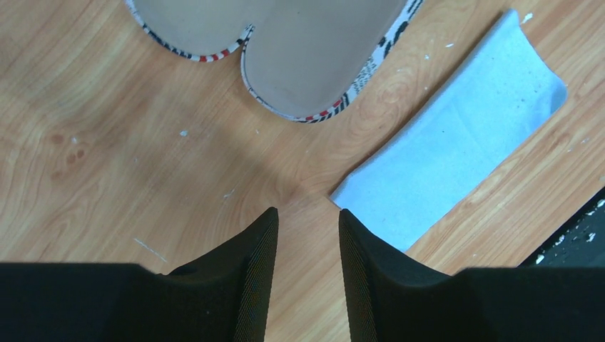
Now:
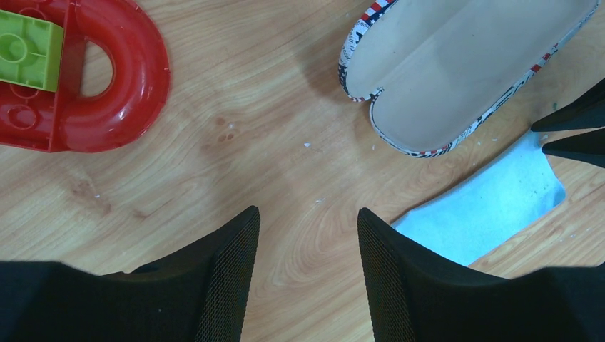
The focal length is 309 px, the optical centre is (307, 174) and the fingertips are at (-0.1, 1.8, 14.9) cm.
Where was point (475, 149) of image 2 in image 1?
[423, 67]
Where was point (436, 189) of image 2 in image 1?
[379, 137]
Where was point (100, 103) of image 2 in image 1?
out of view
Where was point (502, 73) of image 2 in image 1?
out of view
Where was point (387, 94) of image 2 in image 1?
[259, 33]
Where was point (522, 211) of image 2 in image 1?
[507, 131]
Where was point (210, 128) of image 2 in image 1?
[49, 151]
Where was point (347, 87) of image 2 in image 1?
[179, 50]
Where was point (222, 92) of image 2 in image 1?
[39, 102]
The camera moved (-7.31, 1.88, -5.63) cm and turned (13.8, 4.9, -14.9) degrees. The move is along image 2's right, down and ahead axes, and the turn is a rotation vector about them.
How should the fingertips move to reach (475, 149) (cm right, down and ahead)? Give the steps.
Same point in image 1: (423, 67)
Lens distortion: small
Without the rotation = (423, 67) rotated by (-13.8, -4.9, 14.9) degrees = (402, 174)
Parallax in x = 402 - 475 = -73 px
Pixels from centre = 402 - 307 = 95 px
Depth = (focal length * move right - pixels from centre * move ahead) / parallax = (309 * (-7.31) - 95 * (-5.63)) / (-73) = (-2258.79 - (-534.85)) / (-73) = -1723.94 / (-73) = 23.6 cm
Right of the camera = (x - centre x) * depth / focal length = (475 - 307) * 23.6 / 309 = 12.8 cm
Down from the camera = (y - centre y) * depth / focal length = (149 - 174) * 23.6 / 309 = -1.9 cm
From the fingertips = (right, down, depth) - fingertips = (12.8, -1.9, 23.6) - (-0.1, 1.8, 14.9) = (12.9, -3.7, 8.7) cm
Would the fingertips close on that exact spot? no
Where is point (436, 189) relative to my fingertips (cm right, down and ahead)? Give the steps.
Same point in image 1: (379, 137)
Lens distortion: small
Without the rotation = (379, 137) rotated by (-13.8, -4.9, 14.9) degrees = (350, 227)
Parallax in x = 350 - 436 = -86 px
Pixels from centre = 350 - 307 = 43 px
Depth = (focal length * move right - pixels from centre * move ahead) / parallax = (309 * (-7.31) - 43 * (-5.63)) / (-86) = (-2258.79 - (-242.09)) / (-86) = -2016.7 / (-86) = 23.4 cm
Right of the camera = (x - centre x) * depth / focal length = (436 - 307) * 23.4 / 309 = 9.8 cm
Down from the camera = (y - centre y) * depth / focal length = (189 - 174) * 23.4 / 309 = 1.1 cm
From the fingertips = (right, down, depth) - fingertips = (9.8, 1.1, 23.4) - (-0.1, 1.8, 14.9) = (9.9, -0.7, 8.5) cm
Would the fingertips close on that exact spot? no
